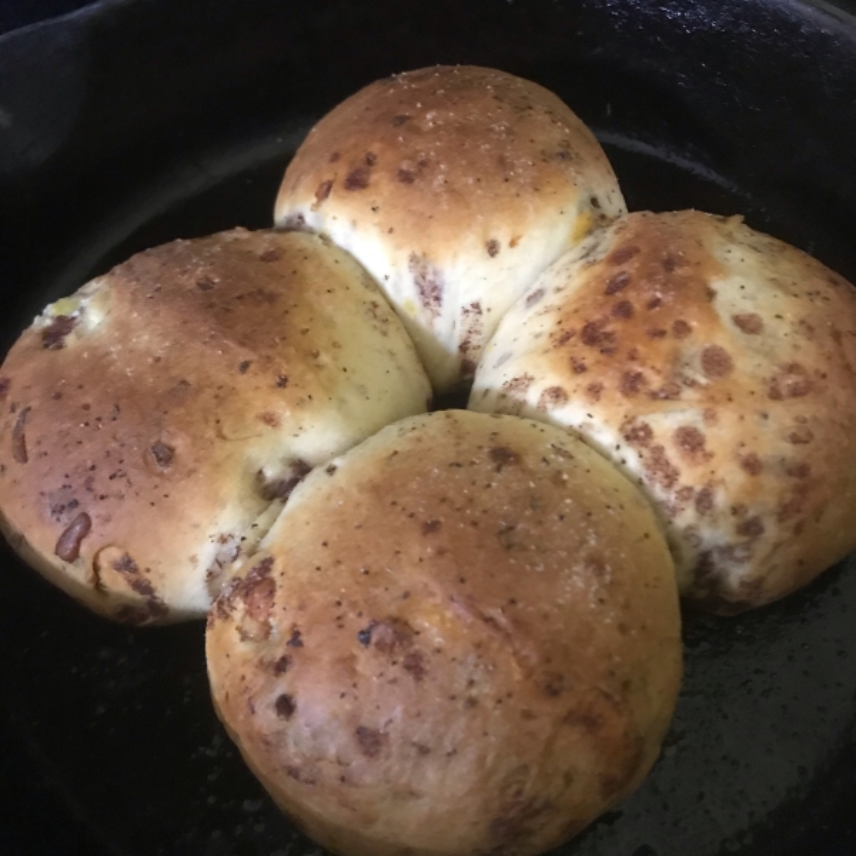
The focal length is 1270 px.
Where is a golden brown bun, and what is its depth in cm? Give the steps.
Pixel: (450, 197)
Edges: (278, 197), (621, 200)
Apparent size = √((621 - 278)² + (200 - 197)²) = 343 px
Real size ≈ 9.0 cm
Distance from the camera = focal length × real size / apparent size = 1270 × 9.0 / 343 = 33.3 cm
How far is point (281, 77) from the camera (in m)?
0.434
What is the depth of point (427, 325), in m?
0.339
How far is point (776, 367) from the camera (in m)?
0.296
